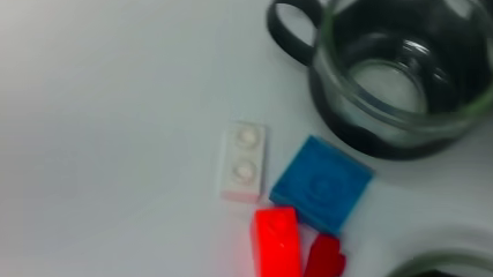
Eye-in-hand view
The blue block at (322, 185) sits 28.2cm from the camera.
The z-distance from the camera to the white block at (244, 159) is 28.9cm.
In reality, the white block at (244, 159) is 1.6cm wide.
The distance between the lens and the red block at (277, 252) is 26.4cm.
